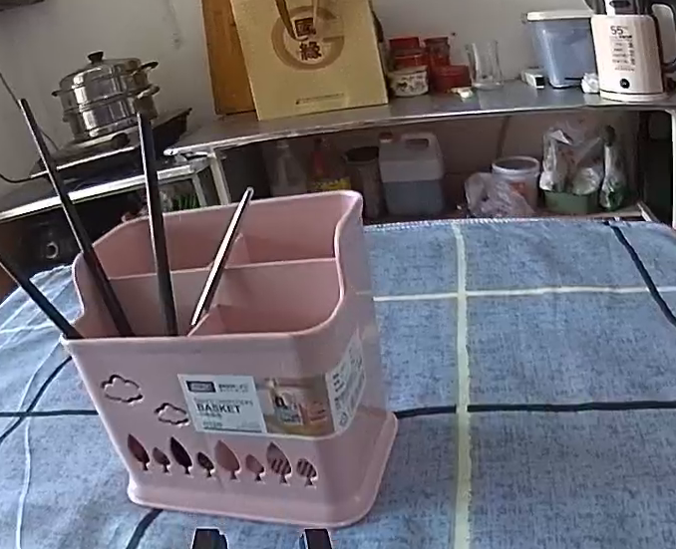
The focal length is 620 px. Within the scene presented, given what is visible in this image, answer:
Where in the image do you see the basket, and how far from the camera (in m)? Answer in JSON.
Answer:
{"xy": [240, 406], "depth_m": 0.274}

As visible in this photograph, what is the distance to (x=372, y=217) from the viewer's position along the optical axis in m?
1.667

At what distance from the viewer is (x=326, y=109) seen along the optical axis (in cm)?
143.2

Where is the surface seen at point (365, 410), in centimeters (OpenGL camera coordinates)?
(1.4, -6.8, -30.4)

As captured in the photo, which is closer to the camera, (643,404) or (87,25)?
(643,404)

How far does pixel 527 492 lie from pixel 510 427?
0.180 feet

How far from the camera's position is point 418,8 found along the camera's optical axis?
1538 mm

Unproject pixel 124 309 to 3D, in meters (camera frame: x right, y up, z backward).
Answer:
(-0.117, -0.017, -0.324)

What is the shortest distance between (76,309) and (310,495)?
43.1cm

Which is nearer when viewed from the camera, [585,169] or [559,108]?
[559,108]

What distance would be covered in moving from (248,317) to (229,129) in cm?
120.5

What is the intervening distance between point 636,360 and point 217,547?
1.130ft

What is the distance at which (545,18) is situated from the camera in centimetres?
129.2

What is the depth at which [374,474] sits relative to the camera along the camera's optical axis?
310mm

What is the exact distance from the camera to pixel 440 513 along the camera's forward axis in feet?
0.921

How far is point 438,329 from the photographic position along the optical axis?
449 mm

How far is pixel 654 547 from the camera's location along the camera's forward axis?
0.772 ft

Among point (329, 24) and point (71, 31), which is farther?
point (71, 31)
